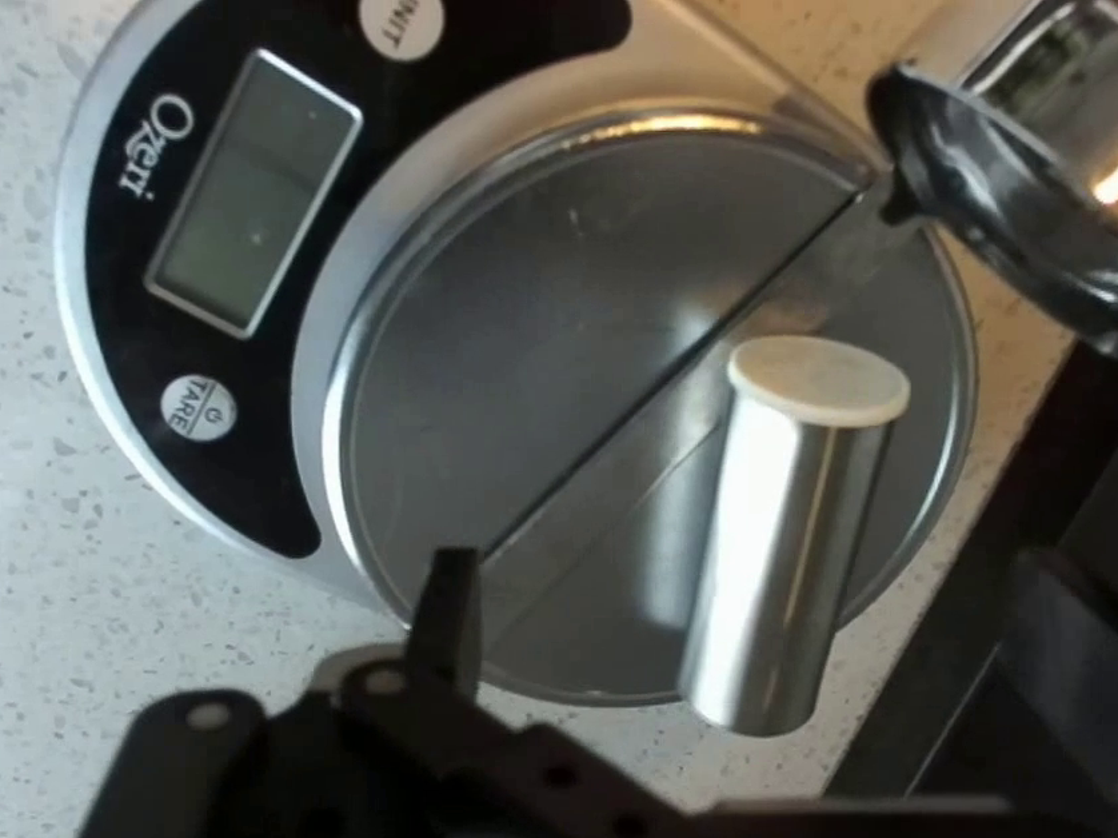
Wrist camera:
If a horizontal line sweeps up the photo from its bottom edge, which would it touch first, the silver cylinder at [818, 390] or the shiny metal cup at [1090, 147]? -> The silver cylinder
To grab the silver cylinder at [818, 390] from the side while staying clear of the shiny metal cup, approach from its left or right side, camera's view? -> Left
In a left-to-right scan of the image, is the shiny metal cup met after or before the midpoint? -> After
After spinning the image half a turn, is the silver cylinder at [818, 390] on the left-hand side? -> Yes
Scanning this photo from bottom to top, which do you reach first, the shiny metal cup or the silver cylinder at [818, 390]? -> The silver cylinder
